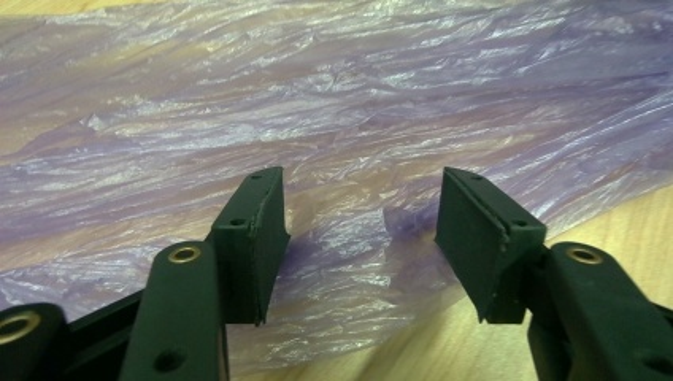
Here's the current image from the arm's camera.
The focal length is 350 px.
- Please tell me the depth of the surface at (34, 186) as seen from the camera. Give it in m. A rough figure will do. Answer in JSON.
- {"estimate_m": 0.12}
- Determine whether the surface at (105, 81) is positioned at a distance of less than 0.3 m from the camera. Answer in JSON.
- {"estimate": true}
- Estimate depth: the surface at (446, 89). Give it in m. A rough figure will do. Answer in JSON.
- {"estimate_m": 0.14}
